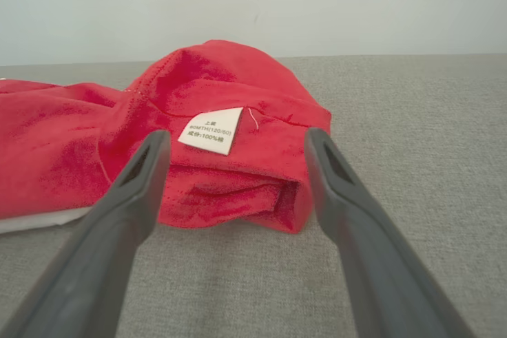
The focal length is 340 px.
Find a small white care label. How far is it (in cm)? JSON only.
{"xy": [211, 130], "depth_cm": 17.3}
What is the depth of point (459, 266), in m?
0.161
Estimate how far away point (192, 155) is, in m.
0.168
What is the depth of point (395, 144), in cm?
23.7
